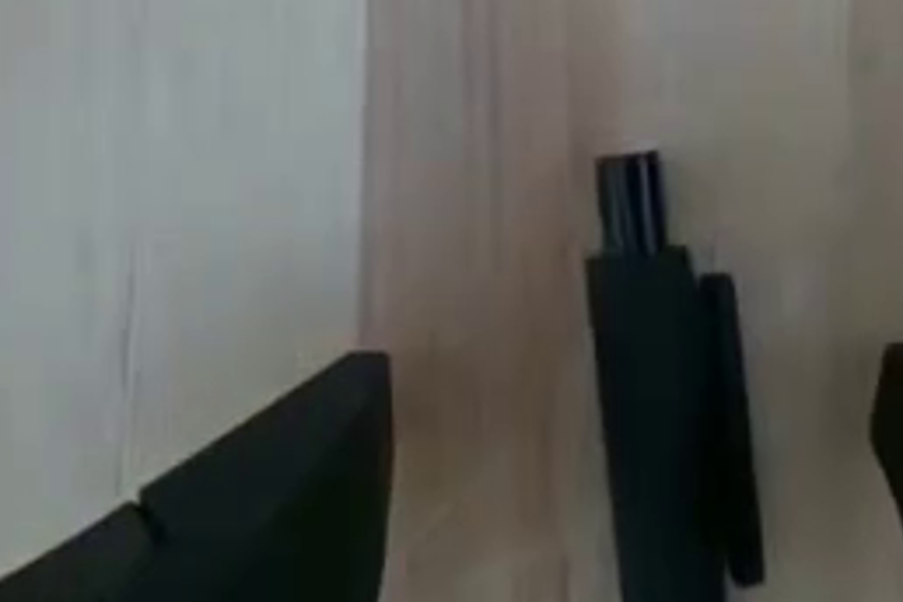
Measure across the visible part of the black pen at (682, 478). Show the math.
True size ≈ 1.4 cm
Endpoints: (611, 486), (750, 471)
Apparent size = √((750 - 611)² + (486 - 471)²) = 140 px
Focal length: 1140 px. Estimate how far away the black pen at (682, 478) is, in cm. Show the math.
Depth = focal length × true size / apparent size = 1140 × 1.4 / 140 = 11.4 cm
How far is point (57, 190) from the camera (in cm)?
11.3
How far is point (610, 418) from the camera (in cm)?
10.9
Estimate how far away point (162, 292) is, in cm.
11.3
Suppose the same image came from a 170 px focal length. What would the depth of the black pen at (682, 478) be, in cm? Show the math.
Depth = focal length × true size / apparent size = 170 × 1.4 / 140 = 1.7 cm
